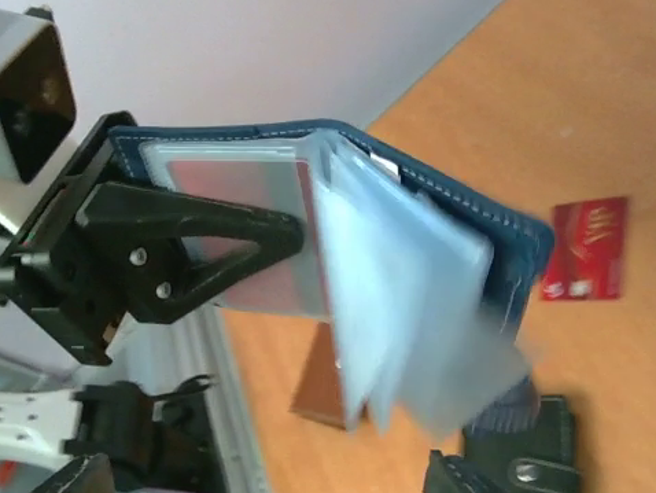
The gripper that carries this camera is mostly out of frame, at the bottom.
Operator: Is the red card seen at (585,272) leftward or rightward of the gripper?
1. right
2. left
Robot: 1.
Operator: How far past the fingertips, in the pointing direction, is the red card seen at (585,272)?
1. 18.6 inches
2. 11.3 inches
Robot: 2.
